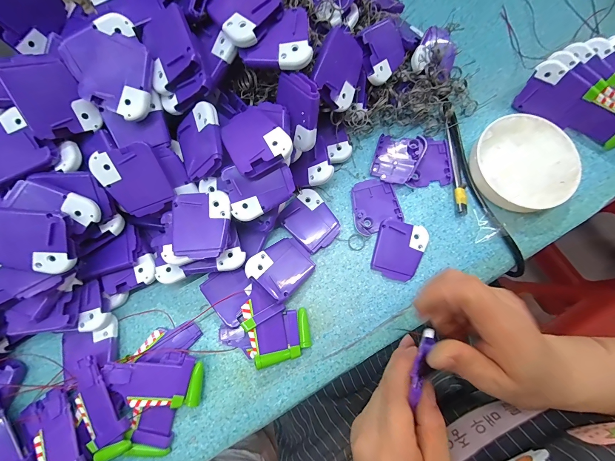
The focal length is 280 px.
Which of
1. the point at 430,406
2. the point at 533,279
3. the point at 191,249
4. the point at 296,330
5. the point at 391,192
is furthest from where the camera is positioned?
the point at 533,279

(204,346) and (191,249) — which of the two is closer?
(191,249)

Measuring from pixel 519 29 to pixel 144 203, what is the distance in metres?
0.501

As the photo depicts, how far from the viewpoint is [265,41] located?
24.2 centimetres

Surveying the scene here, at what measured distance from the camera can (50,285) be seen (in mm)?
241

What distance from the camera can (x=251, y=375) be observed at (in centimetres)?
28.1

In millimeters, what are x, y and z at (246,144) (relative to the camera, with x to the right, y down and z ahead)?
(-54, -75, 248)

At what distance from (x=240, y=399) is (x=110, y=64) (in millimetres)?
320

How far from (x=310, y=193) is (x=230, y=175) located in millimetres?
92

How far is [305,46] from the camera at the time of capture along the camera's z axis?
0.237 metres

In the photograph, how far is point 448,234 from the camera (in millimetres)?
309

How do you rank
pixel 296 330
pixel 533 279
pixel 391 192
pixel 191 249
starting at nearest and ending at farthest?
pixel 191 249 → pixel 296 330 → pixel 391 192 → pixel 533 279

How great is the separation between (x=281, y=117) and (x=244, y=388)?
26.3 centimetres

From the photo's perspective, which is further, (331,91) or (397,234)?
(397,234)

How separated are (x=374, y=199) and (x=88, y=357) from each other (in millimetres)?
322

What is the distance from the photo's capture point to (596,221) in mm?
1005

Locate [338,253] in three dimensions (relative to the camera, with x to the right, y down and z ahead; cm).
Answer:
(3.4, 2.5, 30.8)

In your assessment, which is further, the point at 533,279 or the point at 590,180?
the point at 533,279

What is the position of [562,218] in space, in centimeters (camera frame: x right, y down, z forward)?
(28.2, -1.3, 31.1)

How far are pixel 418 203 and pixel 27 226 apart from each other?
14.24 inches

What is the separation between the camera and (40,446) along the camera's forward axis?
25.2 cm

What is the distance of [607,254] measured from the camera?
1.025m

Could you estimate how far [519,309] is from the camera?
0.635ft
